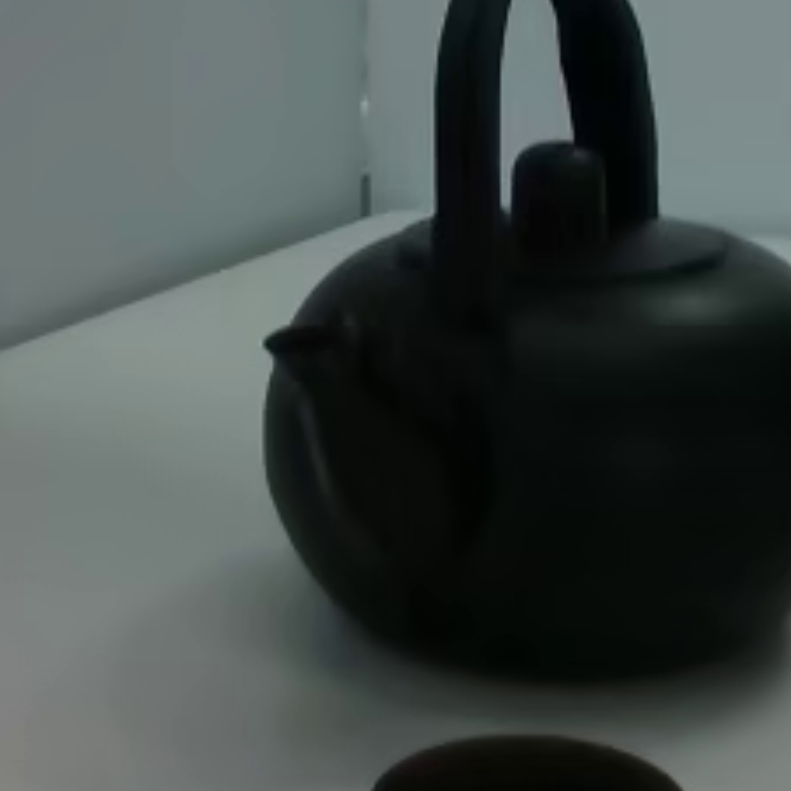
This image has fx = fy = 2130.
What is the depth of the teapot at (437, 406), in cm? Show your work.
Actual span ≈ 11.3 cm
Edges: (277, 507), (716, 232)
Apparent span = √((716 - 277)² + (507 - 232)²) = 518 px
Depth = focal length × actual span / apparent span = 2130 × 11.3 / 518 = 46.5 cm
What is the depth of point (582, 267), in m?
0.447
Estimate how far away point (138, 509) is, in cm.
57.6
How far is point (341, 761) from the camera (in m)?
0.423
